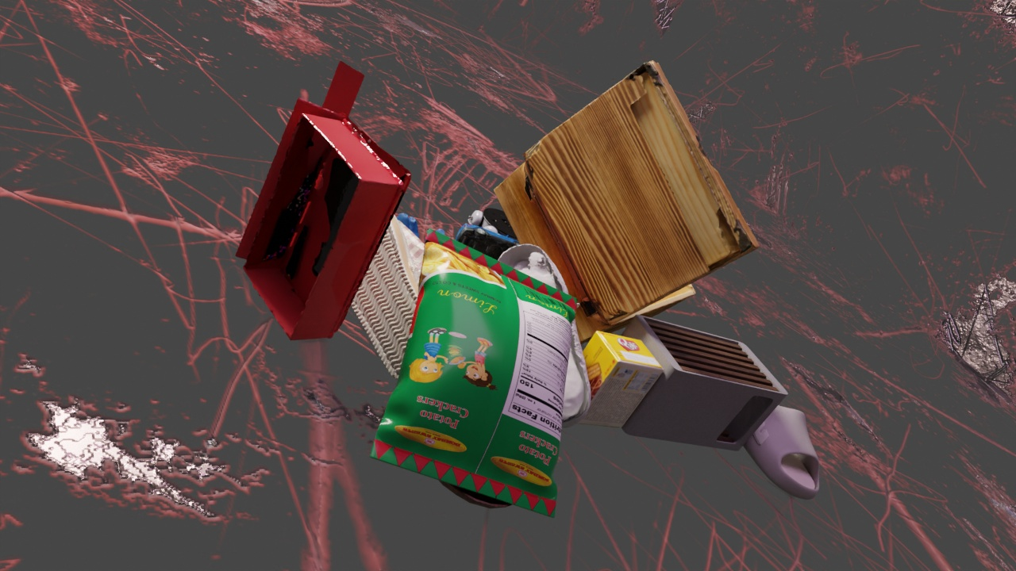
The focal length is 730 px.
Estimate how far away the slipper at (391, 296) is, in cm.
86.0
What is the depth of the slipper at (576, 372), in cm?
90.7
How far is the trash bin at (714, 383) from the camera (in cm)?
102.2
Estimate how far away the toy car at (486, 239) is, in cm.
116.6
